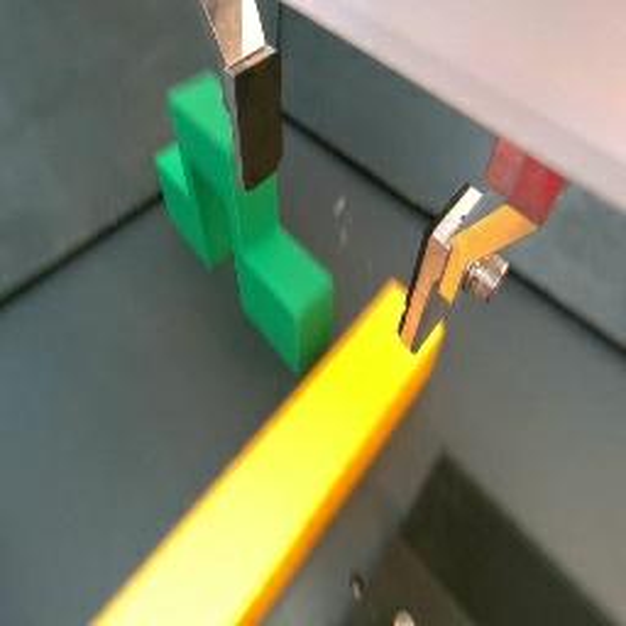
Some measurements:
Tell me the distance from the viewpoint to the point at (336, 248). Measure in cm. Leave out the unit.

30.3

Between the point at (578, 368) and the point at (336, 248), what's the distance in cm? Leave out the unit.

17.6

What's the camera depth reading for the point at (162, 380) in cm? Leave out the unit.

24.4

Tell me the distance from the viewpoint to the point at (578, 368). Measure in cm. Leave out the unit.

24.7

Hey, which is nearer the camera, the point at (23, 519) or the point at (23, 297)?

point at (23, 519)

